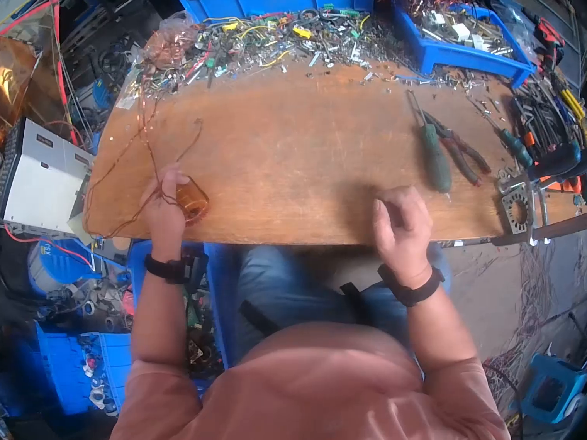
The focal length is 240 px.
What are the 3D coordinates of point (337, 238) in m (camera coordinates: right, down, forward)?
(0.064, 0.027, 0.338)

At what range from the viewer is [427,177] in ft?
1.064

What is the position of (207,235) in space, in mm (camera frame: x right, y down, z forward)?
(-140, 25, 371)

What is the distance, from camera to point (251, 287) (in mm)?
546

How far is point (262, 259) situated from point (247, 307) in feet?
0.459

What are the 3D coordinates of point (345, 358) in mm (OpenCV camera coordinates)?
(69, 177, 263)

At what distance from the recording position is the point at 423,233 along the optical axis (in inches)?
9.82

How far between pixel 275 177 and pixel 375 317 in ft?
0.994

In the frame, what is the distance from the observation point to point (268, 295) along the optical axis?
51.1 centimetres

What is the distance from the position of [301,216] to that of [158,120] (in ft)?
1.306

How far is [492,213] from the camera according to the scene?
0.975ft

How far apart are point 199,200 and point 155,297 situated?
6.26 inches

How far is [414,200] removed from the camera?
250 millimetres

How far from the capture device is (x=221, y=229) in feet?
1.222

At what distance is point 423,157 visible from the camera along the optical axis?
1.090ft

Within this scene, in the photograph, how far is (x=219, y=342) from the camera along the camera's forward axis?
646 millimetres
